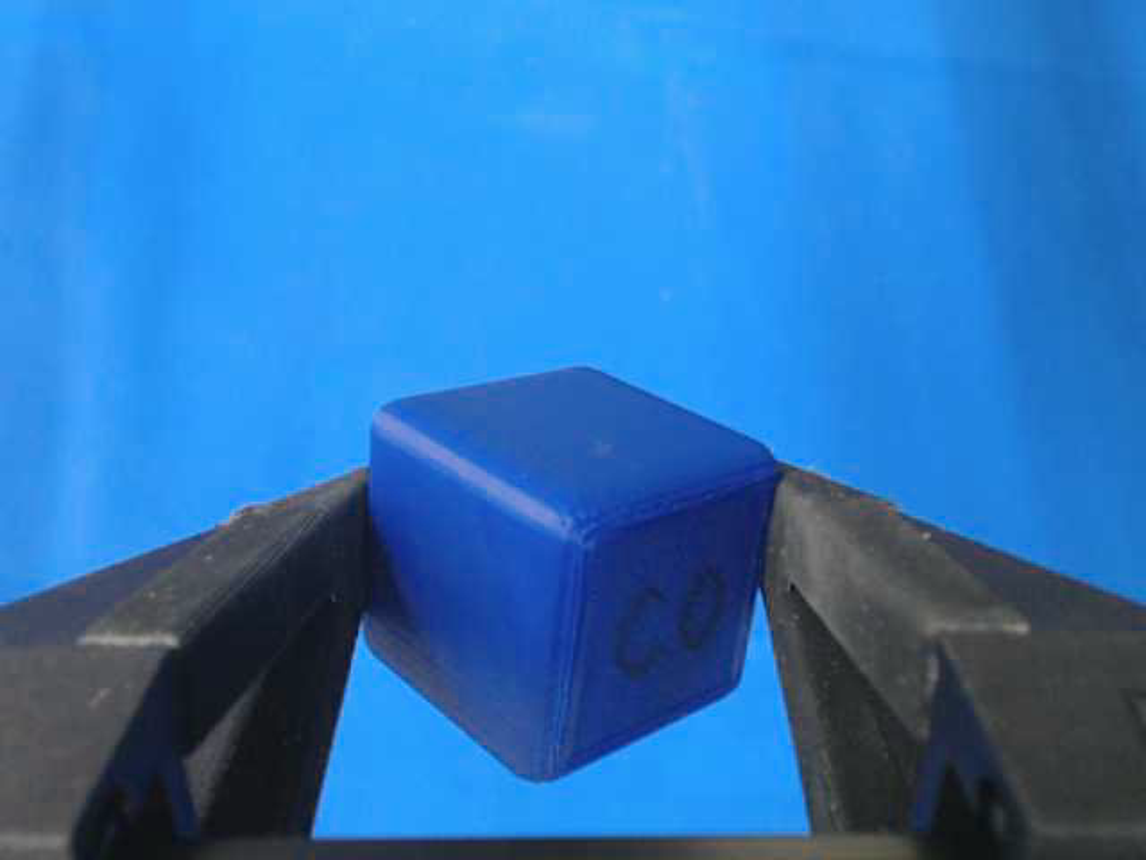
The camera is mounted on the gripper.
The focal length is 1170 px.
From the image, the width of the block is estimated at 46 millimeters.
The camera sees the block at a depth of 122 millimeters.
